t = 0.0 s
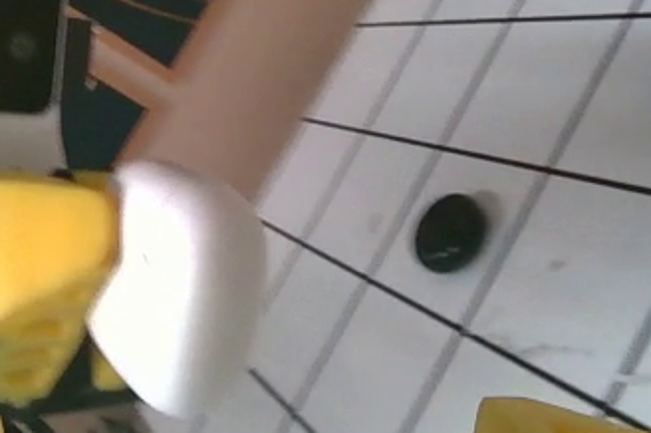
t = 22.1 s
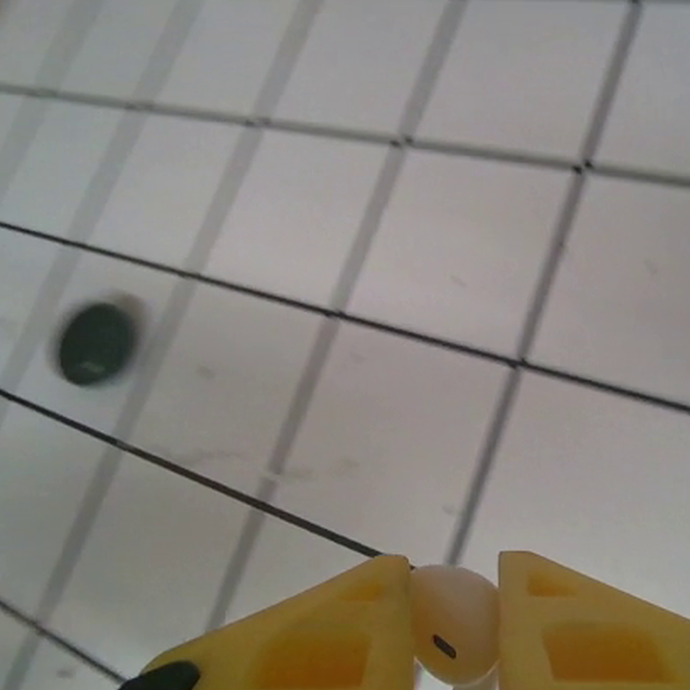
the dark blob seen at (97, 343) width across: 5 centimetres
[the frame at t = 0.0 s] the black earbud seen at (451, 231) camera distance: 45 centimetres
